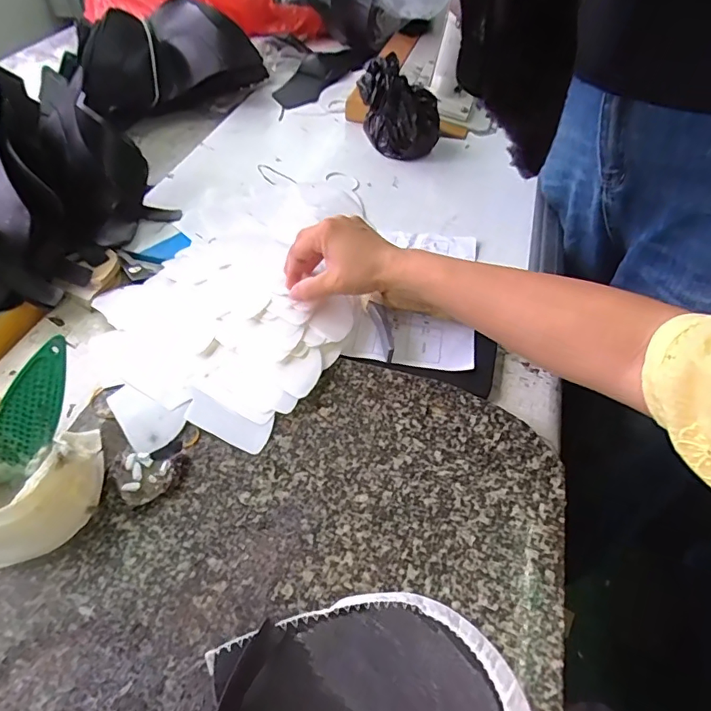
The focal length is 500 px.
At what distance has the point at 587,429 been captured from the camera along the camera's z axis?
640mm

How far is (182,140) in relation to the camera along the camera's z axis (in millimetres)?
808

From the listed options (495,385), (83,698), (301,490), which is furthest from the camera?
(495,385)

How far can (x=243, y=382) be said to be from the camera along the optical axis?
42.6cm

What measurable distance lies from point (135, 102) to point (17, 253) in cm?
44.6

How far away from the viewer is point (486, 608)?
1.059 ft

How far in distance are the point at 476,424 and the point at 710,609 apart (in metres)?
0.962

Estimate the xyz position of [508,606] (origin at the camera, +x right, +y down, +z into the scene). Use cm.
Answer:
(9.9, 16.2, 32.4)

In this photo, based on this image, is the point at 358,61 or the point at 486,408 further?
the point at 358,61

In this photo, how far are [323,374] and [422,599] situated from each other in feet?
0.650

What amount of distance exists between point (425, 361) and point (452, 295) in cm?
8.5

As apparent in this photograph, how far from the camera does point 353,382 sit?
1.447ft

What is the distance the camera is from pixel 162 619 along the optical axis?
311mm

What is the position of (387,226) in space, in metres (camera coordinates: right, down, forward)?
(0.040, -0.158, 0.616)

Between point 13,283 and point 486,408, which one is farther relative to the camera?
point 13,283

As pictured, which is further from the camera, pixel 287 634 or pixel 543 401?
pixel 543 401

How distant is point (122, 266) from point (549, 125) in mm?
456

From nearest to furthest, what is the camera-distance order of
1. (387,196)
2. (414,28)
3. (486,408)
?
(486,408) → (387,196) → (414,28)

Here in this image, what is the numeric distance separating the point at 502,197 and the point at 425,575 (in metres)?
0.479

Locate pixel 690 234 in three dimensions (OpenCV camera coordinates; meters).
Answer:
(0.320, -0.115, 0.477)

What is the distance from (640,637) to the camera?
101.8 cm

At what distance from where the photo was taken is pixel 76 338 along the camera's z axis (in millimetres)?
495

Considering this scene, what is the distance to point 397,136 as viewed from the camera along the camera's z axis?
723 millimetres
